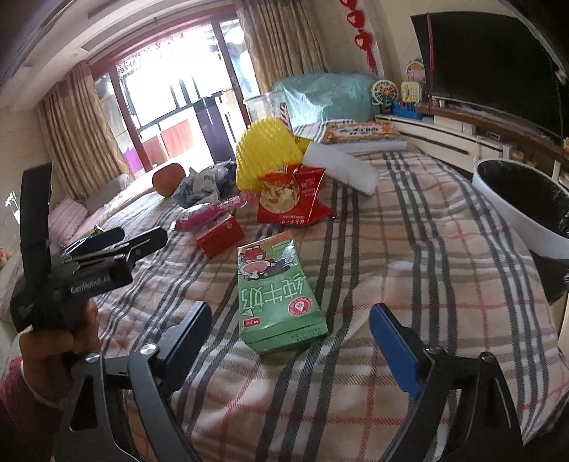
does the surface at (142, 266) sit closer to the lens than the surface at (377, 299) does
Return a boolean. False
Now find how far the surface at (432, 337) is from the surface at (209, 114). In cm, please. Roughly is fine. 60 centimetres.
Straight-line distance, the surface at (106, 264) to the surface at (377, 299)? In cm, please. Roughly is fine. 19 centimetres.
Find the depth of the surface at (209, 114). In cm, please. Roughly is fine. 46 centimetres.
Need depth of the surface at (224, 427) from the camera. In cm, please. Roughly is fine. 9 centimetres.
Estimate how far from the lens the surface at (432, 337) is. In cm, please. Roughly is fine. 11 centimetres.
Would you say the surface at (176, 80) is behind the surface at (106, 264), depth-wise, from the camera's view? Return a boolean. True
